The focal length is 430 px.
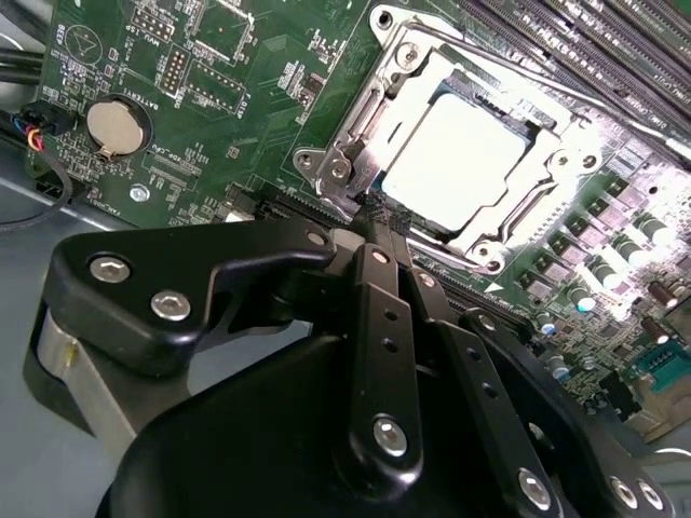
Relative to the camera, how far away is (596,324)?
20.7cm

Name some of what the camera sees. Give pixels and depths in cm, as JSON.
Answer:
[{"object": "cpu cover", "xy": [560, 146], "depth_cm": 15.8}]

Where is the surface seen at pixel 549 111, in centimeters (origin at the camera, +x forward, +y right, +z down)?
(15.2, 7.4, -5.2)

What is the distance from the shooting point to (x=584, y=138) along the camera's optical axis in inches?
6.22

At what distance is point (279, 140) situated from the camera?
162mm

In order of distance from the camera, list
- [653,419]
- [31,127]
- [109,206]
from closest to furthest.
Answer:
1. [31,127]
2. [109,206]
3. [653,419]

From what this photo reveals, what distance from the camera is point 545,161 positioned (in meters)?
0.160

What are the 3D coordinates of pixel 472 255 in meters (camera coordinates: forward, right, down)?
(0.181, 0.054, -0.001)

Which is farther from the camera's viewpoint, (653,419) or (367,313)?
(653,419)

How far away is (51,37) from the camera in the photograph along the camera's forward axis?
0.145m

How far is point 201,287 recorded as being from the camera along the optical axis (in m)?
0.079

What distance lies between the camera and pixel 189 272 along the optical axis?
0.265ft

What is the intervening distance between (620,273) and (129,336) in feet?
0.646

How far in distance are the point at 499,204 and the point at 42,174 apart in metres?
0.180

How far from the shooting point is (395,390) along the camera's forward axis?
7.2 centimetres

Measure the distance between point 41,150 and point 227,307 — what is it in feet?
0.341

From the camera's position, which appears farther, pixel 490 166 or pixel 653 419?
pixel 653 419

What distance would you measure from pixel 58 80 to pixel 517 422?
17.9 centimetres
